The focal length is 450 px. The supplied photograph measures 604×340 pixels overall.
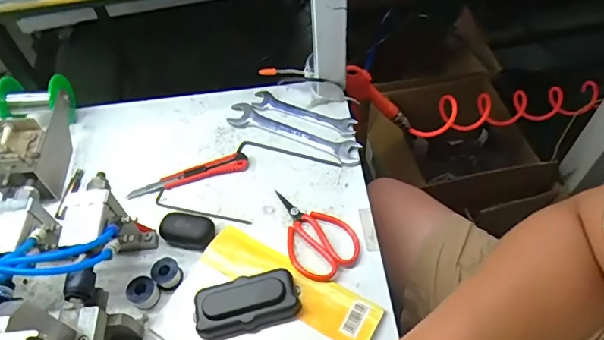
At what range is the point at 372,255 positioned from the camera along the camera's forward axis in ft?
1.680

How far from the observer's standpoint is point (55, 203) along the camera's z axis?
0.575 m

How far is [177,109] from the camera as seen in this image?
0.657 meters

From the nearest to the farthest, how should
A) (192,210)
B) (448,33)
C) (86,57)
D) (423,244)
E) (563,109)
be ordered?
(192,210) → (423,244) → (563,109) → (448,33) → (86,57)

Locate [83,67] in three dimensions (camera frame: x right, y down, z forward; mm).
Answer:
(-788, -370, 1632)

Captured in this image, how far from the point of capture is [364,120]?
121.4cm

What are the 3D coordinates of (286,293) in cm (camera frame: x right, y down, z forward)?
(-1.6, 12.6, 46.3)

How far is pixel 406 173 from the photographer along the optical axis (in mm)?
1004

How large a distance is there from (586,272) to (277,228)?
0.317 metres

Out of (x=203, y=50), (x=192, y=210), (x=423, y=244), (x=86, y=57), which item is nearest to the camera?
(x=192, y=210)

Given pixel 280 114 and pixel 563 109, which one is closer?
pixel 280 114

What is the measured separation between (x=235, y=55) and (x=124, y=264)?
0.896m

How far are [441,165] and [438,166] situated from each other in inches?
0.52

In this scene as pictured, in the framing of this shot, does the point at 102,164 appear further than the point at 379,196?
No

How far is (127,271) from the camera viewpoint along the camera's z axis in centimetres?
51.6

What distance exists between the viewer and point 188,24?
1.330 meters

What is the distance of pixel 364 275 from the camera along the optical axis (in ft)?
1.638

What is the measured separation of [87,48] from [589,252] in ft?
5.423

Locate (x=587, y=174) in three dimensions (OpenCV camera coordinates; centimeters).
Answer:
(63.1, 0.9, 100.1)

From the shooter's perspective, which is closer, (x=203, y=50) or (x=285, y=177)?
(x=285, y=177)

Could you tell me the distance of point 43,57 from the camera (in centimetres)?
178.2

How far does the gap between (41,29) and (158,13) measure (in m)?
0.656

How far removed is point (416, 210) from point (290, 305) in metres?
0.275
